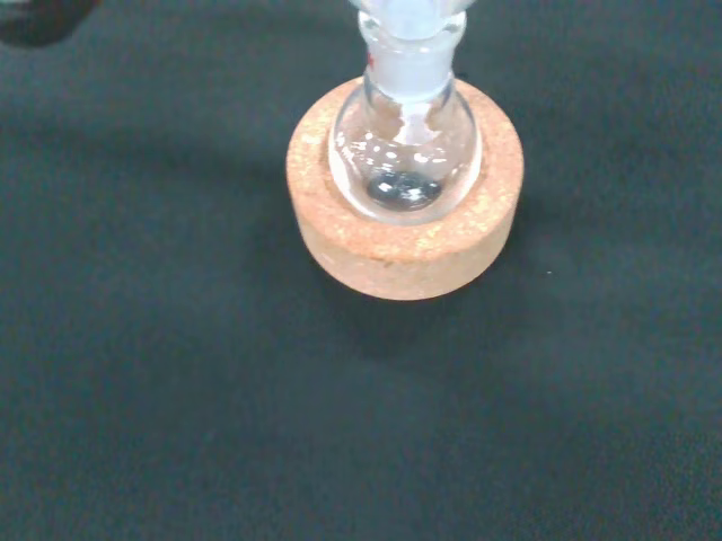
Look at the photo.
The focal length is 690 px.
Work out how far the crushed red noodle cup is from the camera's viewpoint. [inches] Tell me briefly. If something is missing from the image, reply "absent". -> absent
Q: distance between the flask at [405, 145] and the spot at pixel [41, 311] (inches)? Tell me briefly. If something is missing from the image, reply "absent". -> Straight-line distance, the flask at [405, 145] to the spot at pixel [41, 311]: 5.4 inches.
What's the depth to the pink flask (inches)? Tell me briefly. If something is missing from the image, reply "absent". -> absent
